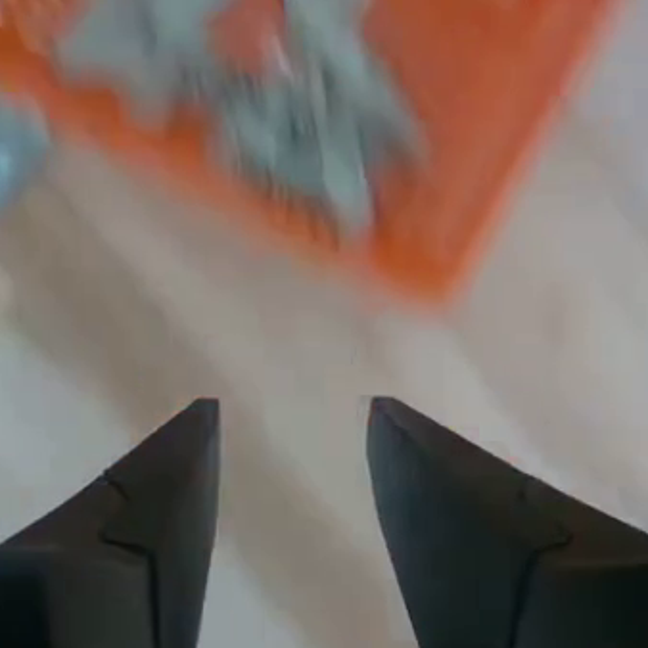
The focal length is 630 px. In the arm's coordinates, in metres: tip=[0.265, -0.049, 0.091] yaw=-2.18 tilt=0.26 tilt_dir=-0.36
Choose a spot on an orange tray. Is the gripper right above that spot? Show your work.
Orange tray: pixel (478, 29)
Where the gripper would land: (287, 334)
Error right in the image ~ 0.059 m
Error up in the image ~ 0.099 m
Image right, in the arm's axes = (cos(yaw), sin(yaw)) = (cos(-2.18), sin(-2.18)) = (-0.572, -0.820)
Image up, in the arm's axes = (-sin(yaw), cos(yaw)) = (0.820, -0.572)
Move = error right * image right + error up * image up = 0.059 * (-0.572, -0.820) + 0.099 * (0.820, -0.572) = (0.047, -0.105) m
Goal = tip + move = (0.265, -0.049) + (0.047, -0.105) = (0.312, -0.154) m
Distance to move = sqrt(0.047**2 + (-0.105)**2) = 0.115 m
Lined up (within 0.02 m)? 0.115 >= 0.02, so no
